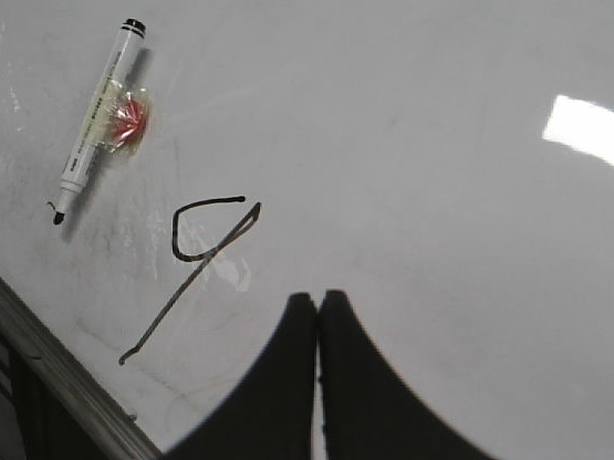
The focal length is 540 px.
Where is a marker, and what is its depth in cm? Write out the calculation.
Location: (123, 55)
Opposite edges: (56, 223), (136, 20)
Span in the image = √((136 − 56)² + (223 − 20)²) = 218 px
Actual span ≈ 14.2 cm
Distance = focal length × actual span / span in the image = 540 × 14.2 / 218 = 35.2 cm
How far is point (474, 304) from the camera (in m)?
0.248
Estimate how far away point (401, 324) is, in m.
0.257
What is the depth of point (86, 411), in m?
0.294
